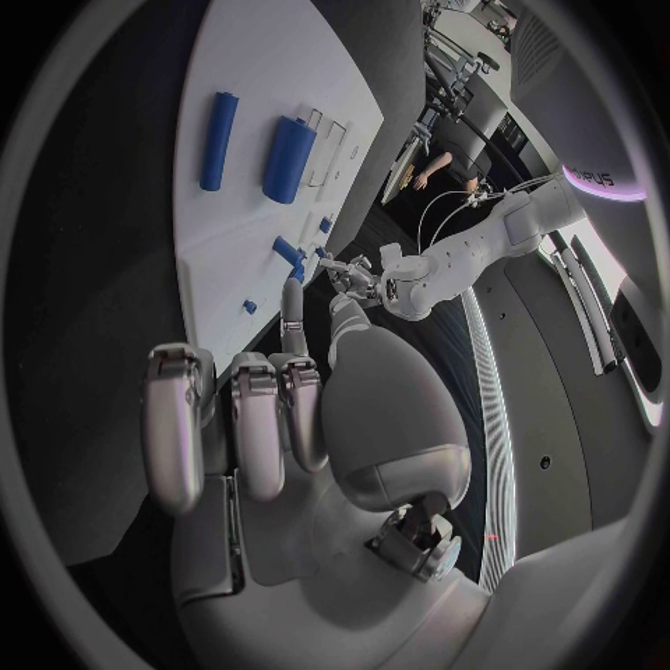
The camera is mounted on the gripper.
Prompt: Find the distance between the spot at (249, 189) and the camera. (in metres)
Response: 0.139

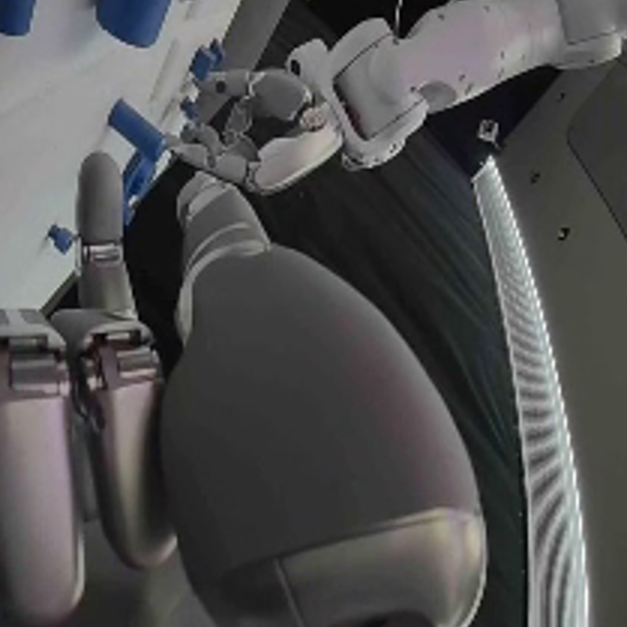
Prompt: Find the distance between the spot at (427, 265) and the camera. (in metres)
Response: 2.016

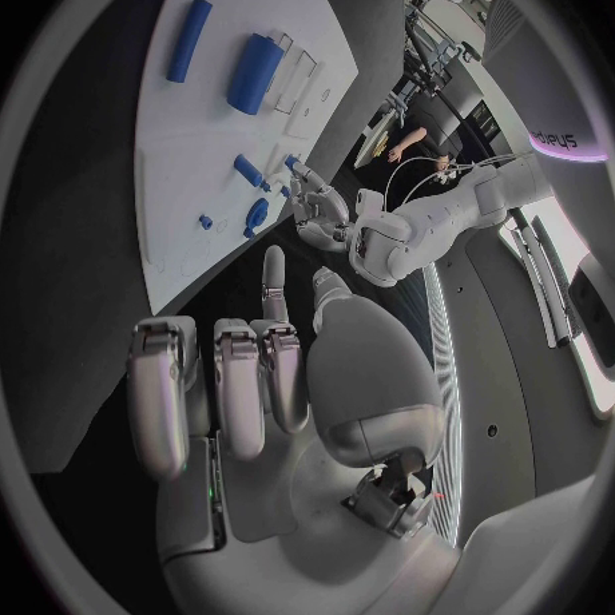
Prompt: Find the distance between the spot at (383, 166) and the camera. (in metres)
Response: 2.316

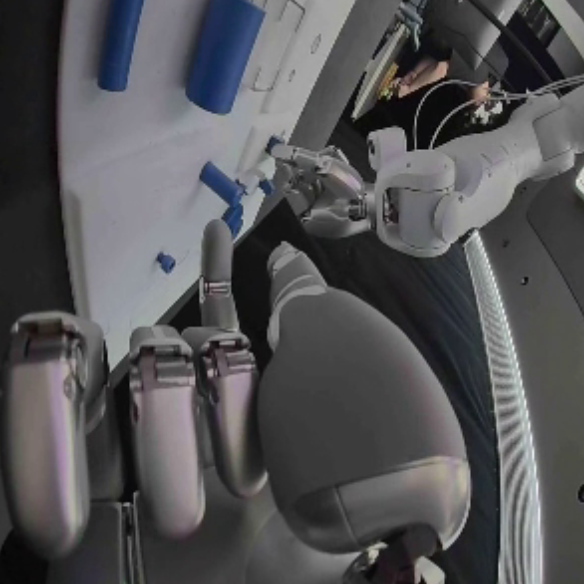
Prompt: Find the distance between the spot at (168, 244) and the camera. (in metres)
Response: 0.220

